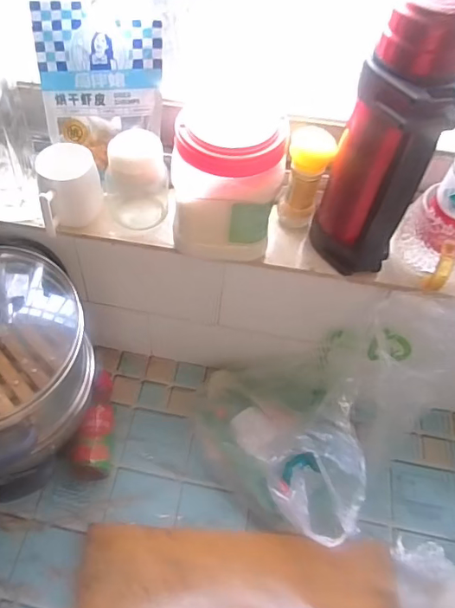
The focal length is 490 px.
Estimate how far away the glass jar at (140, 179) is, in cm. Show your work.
Edge pixels: (137, 127), (137, 231)
Actual size ≈ 12.8 cm
Size in pixels = 231 − 127 = 104 px
Depth = focal length × actual size ÷ size in pixels = 490 × 12.8 ÷ 104 = 60.3 cm
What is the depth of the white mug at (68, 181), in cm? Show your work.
Edge pixels: (68, 142), (69, 230)
Actual size ≈ 10.6 cm
Size in pixels = √((69 − 68)² + (230 − 142)²) = 88 px
Depth = focal length × actual size ÷ size in pixels = 490 × 10.6 ÷ 88 = 59.0 cm
